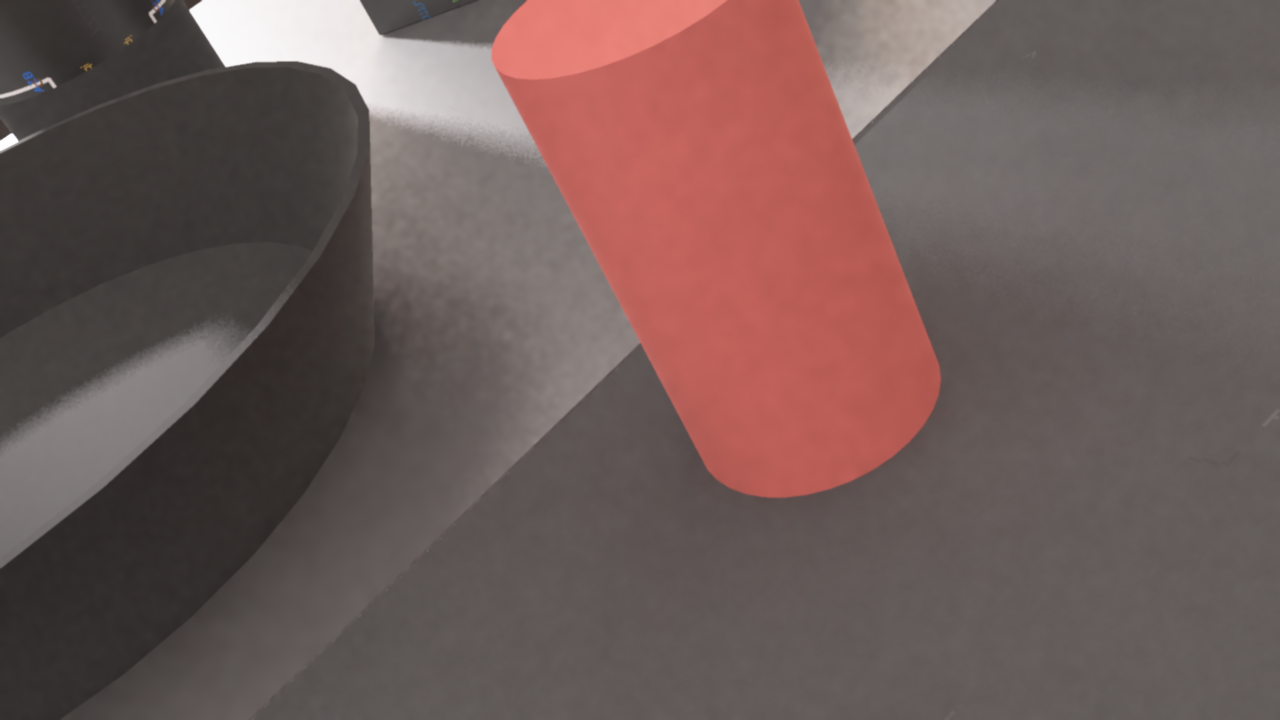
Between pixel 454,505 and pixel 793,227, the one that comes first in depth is pixel 793,227.
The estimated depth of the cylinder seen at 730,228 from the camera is 0.21 m.
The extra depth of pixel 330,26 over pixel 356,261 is 0.24 m.
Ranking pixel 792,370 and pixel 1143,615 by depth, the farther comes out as pixel 792,370.
